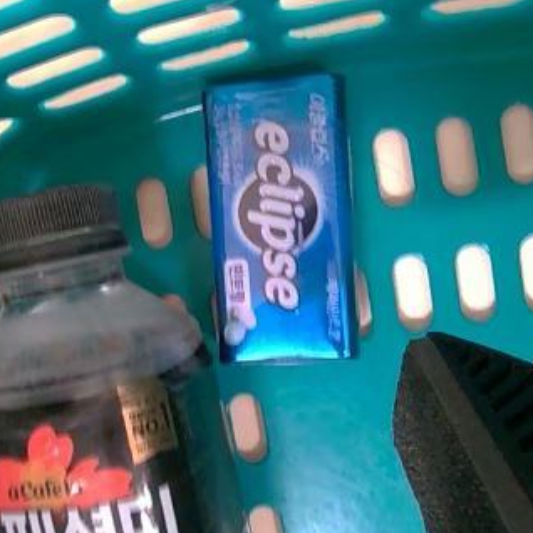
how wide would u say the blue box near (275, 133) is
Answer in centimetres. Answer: approx. 3.8 centimetres
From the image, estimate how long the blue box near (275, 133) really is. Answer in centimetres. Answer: approx. 7.6 centimetres
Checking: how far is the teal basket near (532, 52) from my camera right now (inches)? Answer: approx. 7.2 inches
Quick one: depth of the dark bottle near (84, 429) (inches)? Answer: approx. 5.8 inches
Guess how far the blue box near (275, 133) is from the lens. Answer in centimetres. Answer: approx. 17.7 centimetres
